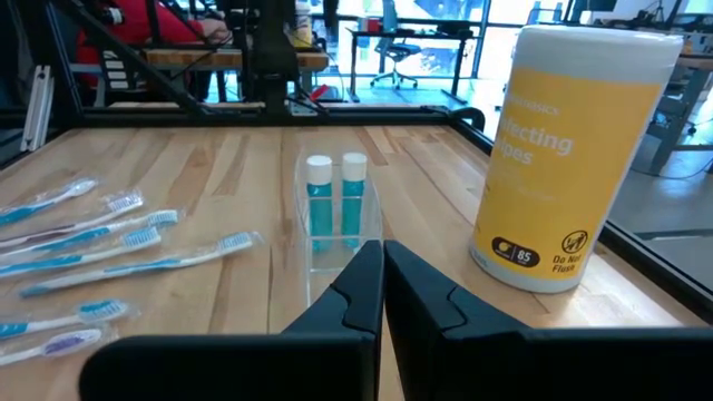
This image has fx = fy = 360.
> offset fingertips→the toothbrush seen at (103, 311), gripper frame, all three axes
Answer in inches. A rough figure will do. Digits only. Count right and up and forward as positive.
-8, -5, +5
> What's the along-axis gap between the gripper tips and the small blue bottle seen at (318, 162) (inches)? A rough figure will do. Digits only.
8
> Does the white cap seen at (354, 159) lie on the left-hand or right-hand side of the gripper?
left
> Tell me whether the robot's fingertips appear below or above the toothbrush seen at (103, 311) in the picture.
Above
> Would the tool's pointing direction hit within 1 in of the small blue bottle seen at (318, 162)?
No
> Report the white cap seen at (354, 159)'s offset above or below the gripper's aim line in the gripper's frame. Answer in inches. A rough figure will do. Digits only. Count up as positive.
-1
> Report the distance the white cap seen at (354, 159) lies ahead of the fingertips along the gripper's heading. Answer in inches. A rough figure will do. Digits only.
9
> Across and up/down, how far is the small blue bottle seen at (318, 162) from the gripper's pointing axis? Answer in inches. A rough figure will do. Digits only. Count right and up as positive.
-2, -1
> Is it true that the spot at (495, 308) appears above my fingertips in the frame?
No
